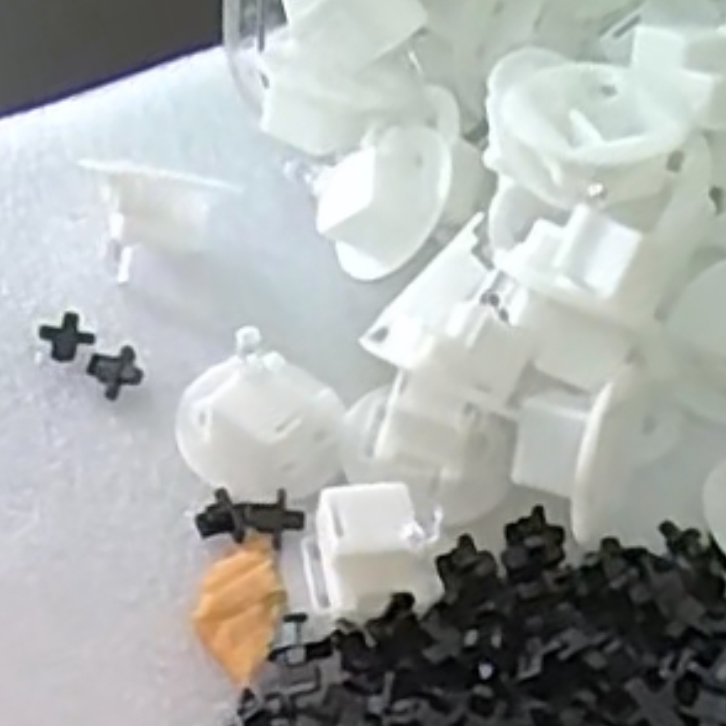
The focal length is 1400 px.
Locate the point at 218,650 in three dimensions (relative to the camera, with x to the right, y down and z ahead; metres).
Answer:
(-0.025, 0.049, 0.237)

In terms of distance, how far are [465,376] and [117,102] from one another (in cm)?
11.8

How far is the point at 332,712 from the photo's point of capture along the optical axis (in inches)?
9.02

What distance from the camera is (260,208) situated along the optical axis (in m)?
0.30

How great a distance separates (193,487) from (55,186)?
8.4 cm

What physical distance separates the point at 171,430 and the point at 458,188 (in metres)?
0.07

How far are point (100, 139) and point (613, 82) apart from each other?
113mm

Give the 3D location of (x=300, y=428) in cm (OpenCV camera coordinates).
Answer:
(-1.2, 1.2, 25.8)

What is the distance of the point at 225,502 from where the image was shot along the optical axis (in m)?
0.25

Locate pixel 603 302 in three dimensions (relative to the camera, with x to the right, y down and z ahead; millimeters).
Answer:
(42, -11, 250)

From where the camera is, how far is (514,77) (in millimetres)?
263

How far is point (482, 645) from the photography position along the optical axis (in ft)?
0.77

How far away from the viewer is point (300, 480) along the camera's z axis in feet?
0.86

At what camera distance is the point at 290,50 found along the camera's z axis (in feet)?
0.96

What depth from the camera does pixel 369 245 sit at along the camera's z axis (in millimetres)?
282

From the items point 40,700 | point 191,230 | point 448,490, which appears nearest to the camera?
point 40,700

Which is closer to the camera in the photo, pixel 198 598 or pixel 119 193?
pixel 198 598

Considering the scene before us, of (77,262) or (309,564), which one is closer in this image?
(309,564)

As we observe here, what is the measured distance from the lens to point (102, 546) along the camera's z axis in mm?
248

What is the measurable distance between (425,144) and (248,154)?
0.05 metres

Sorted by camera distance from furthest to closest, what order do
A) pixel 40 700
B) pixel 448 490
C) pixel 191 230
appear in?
1. pixel 191 230
2. pixel 448 490
3. pixel 40 700

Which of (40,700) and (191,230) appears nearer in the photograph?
(40,700)

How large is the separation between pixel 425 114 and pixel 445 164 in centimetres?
1.4
